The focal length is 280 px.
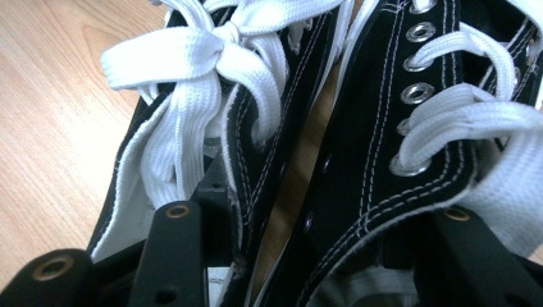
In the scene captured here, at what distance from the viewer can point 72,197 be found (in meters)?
0.151

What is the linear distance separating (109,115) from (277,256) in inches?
4.82

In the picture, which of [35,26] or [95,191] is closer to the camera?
[95,191]

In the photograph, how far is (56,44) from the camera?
0.169 metres

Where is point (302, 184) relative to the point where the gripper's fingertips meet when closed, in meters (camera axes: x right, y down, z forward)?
(0.008, 0.010, 0.036)

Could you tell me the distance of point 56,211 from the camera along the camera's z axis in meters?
0.150

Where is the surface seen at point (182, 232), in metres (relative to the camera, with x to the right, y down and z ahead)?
(-0.020, 0.018, 0.063)

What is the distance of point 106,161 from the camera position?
0.504 feet

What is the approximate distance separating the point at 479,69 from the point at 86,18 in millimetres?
211

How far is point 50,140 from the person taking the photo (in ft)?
0.516

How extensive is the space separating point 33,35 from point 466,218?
23.7 cm

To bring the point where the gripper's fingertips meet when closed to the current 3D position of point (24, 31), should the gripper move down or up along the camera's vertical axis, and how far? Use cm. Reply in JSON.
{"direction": "up", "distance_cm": 8.2}

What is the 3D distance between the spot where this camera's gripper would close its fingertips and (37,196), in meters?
0.144

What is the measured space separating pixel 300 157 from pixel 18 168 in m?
0.158

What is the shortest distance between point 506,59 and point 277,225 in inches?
4.60

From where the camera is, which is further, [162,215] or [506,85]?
[506,85]

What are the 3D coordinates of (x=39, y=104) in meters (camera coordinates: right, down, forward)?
(-0.136, -0.029, 0.162)

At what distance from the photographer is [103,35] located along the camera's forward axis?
0.169 meters

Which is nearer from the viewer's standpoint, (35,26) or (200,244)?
(200,244)

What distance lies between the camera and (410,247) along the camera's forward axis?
0.074 m

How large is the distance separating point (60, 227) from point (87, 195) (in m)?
0.021

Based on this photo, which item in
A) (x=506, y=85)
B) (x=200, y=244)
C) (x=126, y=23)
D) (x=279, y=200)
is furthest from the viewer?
(x=126, y=23)

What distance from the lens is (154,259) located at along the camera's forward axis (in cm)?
5.6

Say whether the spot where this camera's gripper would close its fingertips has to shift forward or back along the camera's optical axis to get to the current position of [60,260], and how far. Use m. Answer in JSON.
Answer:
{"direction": "back", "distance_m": 0.056}

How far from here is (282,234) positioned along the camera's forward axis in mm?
144

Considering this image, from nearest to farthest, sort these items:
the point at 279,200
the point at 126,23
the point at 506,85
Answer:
the point at 506,85 → the point at 279,200 → the point at 126,23

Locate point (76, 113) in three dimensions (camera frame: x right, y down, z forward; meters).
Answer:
(-0.113, -0.023, 0.160)
